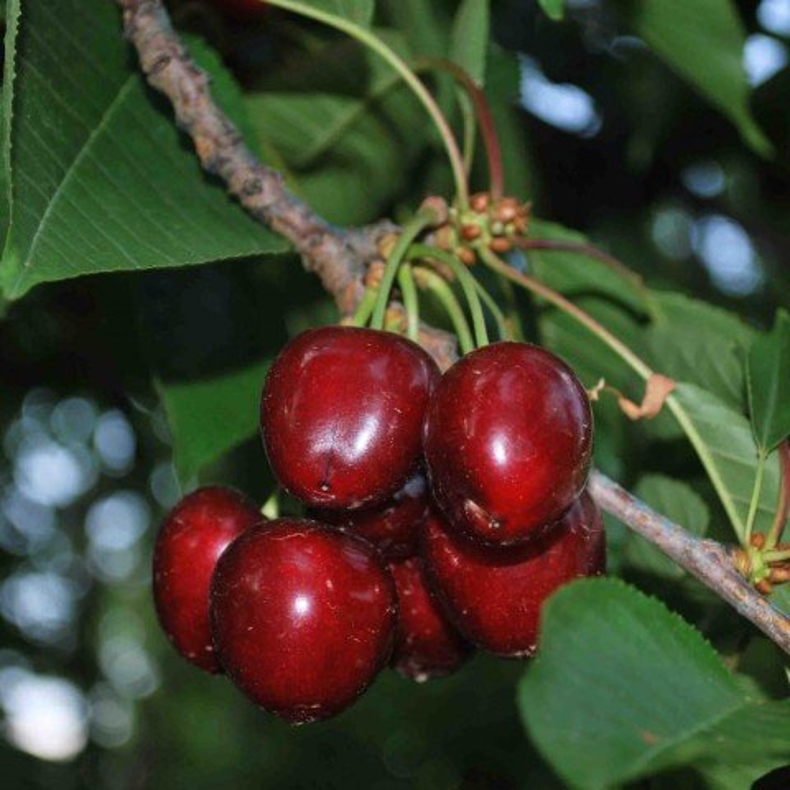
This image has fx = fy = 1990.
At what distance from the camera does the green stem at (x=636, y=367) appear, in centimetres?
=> Depth: 27.4 centimetres.
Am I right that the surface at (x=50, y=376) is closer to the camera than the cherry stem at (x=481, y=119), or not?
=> No.
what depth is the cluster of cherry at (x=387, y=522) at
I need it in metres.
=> About 0.246 metres.
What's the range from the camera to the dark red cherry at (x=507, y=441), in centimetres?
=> The depth is 22.8 centimetres.
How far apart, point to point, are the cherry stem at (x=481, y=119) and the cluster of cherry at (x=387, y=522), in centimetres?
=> Best guess: 8.1 centimetres.
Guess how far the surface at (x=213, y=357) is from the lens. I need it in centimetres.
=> Roughly 30.6 centimetres from the viewpoint.
